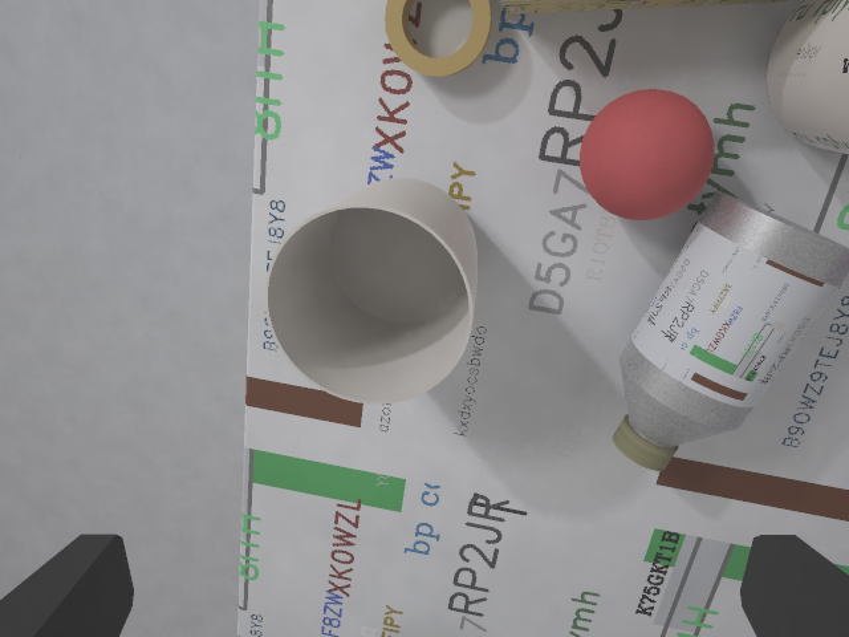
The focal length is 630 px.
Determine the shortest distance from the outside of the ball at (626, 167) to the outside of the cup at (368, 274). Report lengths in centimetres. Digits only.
5.7
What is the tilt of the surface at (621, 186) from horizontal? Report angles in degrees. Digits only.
36
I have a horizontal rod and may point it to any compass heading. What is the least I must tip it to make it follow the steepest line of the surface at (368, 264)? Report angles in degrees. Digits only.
0
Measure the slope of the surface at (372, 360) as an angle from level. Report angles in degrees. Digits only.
89
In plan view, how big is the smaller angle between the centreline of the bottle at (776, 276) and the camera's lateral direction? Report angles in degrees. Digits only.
68
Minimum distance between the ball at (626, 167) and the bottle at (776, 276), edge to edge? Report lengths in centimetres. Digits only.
0.8
